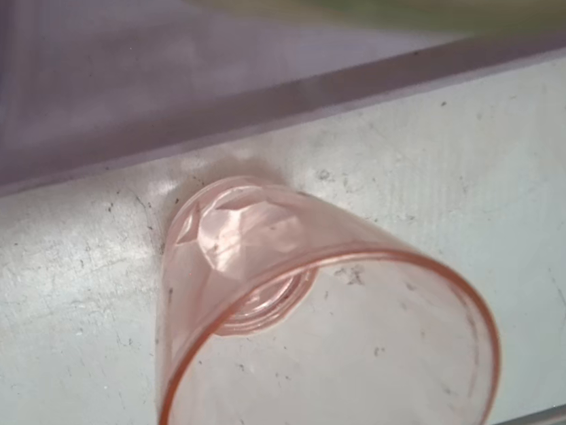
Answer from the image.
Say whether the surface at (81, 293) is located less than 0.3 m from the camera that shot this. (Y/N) Y
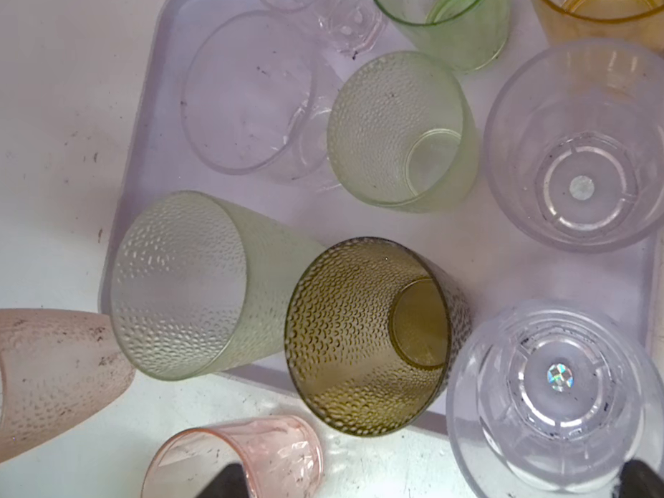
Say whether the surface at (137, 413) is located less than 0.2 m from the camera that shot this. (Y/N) N
